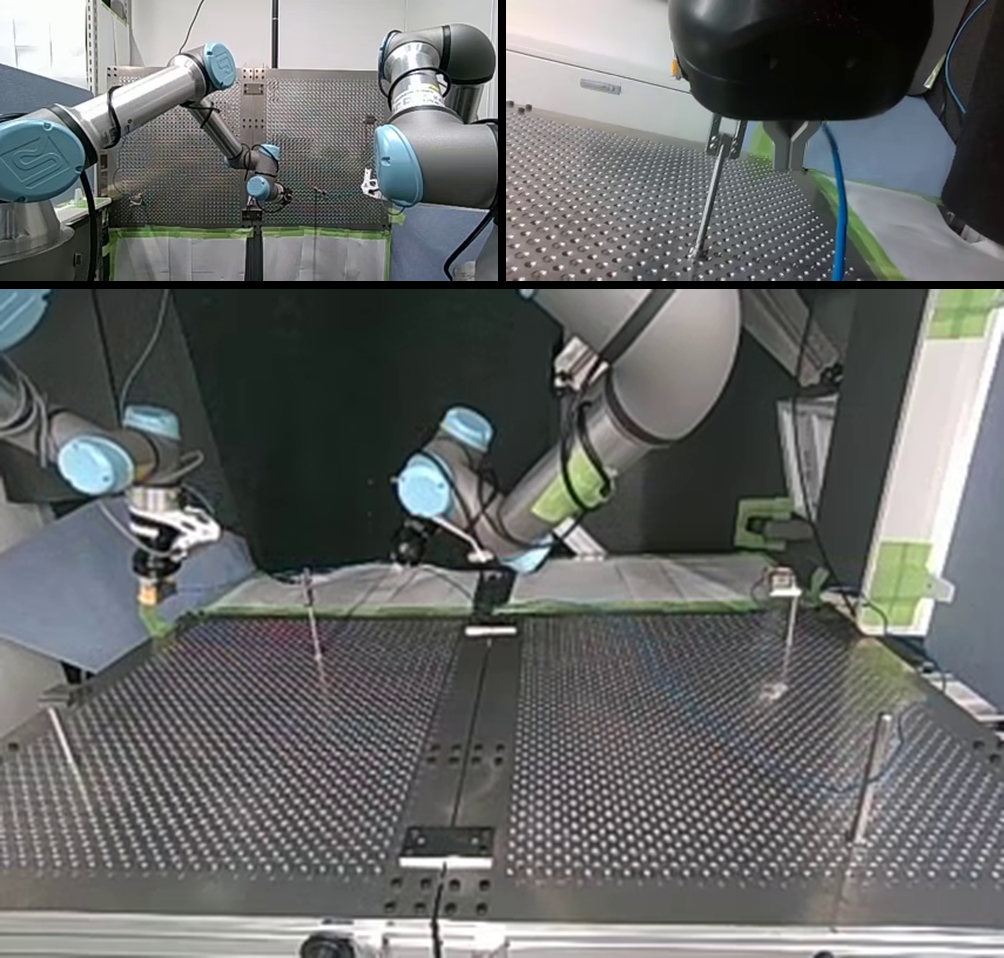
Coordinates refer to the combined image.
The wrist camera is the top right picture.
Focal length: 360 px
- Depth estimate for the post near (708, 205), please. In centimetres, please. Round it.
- 33 centimetres.
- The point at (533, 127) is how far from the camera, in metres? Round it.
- 0.56 metres.
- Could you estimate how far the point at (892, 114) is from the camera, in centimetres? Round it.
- 116 centimetres.
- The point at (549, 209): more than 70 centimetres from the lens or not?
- No.
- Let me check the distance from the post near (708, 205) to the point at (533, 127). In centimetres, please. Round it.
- 39 centimetres.
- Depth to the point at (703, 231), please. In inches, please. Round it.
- 13 inches.
